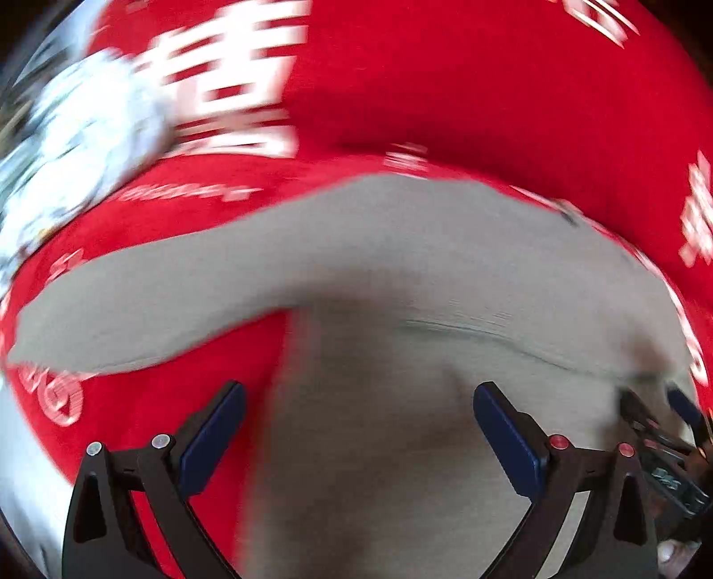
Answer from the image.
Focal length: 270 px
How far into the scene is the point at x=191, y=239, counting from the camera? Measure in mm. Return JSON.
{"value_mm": 216}
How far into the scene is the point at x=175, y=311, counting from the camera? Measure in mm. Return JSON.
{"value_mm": 166}
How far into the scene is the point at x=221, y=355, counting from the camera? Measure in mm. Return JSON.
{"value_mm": 155}
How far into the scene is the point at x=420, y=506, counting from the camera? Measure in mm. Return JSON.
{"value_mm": 103}
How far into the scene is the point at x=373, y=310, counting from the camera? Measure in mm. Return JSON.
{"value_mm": 157}
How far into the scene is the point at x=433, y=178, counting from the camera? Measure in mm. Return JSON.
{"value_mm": 264}
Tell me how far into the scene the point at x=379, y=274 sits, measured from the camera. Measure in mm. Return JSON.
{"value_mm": 176}
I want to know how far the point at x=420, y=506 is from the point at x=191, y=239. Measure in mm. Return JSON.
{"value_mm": 266}
